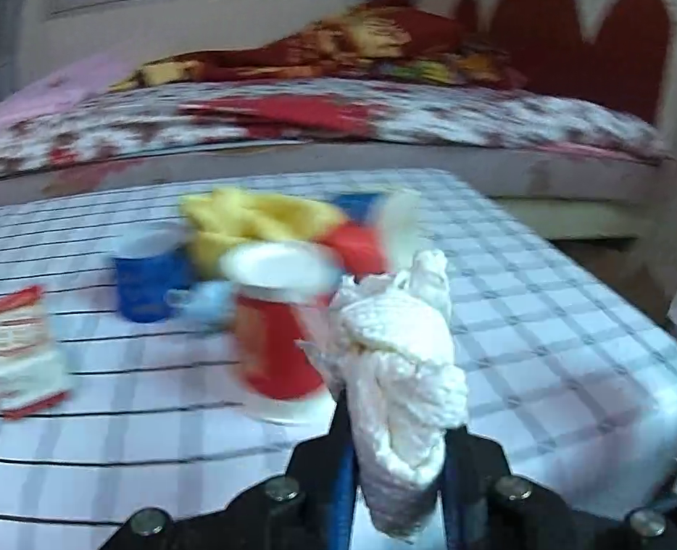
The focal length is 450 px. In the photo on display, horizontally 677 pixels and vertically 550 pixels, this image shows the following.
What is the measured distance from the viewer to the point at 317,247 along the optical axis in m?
0.241

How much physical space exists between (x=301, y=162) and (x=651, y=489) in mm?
634

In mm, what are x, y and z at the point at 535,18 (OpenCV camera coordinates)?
(682, -951, 1302)

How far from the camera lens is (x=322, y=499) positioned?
7.7 centimetres

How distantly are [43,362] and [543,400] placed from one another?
0.971ft

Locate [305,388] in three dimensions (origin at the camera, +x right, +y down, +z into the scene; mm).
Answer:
(-18, 58, 221)

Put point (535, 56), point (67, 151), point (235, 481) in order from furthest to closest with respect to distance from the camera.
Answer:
point (535, 56), point (67, 151), point (235, 481)

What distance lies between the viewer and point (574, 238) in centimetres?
93.2

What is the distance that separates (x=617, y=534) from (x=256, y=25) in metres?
2.200

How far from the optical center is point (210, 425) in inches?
8.90

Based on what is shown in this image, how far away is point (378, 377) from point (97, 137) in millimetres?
685

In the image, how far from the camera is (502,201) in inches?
32.51

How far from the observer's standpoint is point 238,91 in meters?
0.934

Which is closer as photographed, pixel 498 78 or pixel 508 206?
pixel 508 206

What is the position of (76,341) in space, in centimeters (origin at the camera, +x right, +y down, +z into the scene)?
(-19.6, 4.7, 28.5)

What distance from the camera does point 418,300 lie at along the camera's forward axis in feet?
0.395

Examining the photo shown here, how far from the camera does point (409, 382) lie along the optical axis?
9.9cm

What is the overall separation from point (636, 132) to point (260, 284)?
3.328 ft

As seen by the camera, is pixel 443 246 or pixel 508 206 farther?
pixel 508 206

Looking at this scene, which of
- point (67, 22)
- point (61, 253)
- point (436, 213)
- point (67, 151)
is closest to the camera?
point (61, 253)

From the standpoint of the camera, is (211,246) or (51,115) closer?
(211,246)

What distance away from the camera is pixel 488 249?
423 millimetres

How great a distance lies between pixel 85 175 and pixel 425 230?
0.528 metres
